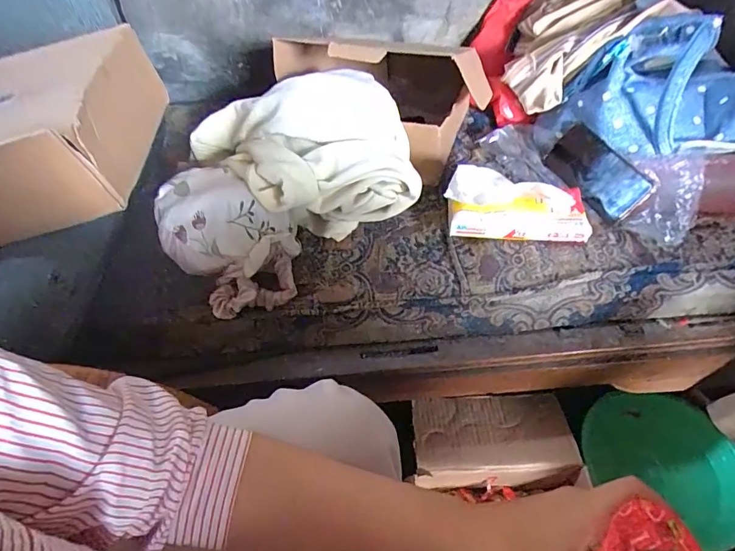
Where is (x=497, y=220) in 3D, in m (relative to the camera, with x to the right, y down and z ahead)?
(0.170, -0.071, 0.579)

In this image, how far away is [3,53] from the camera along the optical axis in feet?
1.831

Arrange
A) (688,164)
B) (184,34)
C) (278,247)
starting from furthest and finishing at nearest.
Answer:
(184,34)
(688,164)
(278,247)

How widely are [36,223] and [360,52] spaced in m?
0.427

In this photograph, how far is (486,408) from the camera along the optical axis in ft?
2.231

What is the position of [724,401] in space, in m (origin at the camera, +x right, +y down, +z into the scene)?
(0.477, 0.169, 0.592)

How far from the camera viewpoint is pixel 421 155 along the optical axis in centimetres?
63.7

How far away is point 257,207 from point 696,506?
2.561 feet

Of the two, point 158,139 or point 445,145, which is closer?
point 445,145

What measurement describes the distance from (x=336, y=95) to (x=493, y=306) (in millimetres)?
343

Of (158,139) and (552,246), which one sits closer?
(552,246)

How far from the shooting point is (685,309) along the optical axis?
0.555m

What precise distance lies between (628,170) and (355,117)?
14.74 inches

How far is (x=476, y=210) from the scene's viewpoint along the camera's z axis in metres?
0.577

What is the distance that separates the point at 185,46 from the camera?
81.7cm

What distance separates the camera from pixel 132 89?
0.524m

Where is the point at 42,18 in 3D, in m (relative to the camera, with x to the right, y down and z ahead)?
(-0.403, -0.319, 0.549)

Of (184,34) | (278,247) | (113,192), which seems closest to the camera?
(113,192)

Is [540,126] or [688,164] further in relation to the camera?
[540,126]

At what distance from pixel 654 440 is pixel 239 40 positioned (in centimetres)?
99.2

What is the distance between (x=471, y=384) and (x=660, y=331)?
0.242 m

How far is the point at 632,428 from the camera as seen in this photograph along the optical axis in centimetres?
73.9

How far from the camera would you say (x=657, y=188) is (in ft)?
1.928
